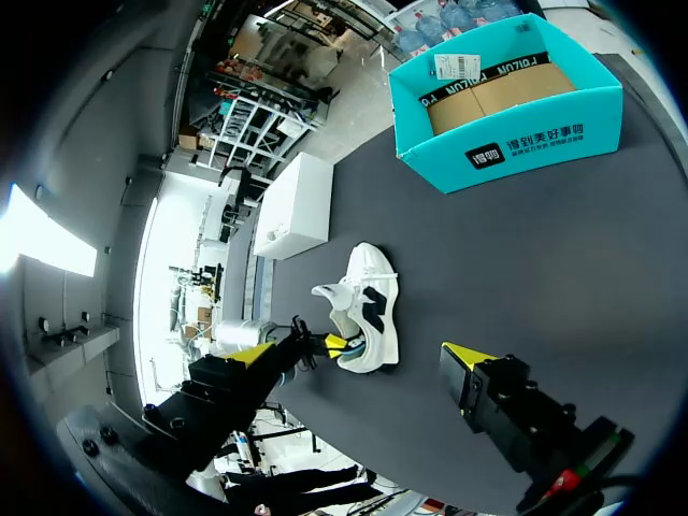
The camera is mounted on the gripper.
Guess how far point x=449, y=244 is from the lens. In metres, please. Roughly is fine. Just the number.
0.4
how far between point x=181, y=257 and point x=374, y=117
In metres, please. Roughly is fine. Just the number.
4.2
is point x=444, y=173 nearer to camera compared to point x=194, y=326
Yes
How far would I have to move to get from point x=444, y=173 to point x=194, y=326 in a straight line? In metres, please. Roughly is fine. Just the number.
4.7
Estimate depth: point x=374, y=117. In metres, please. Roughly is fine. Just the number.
2.0
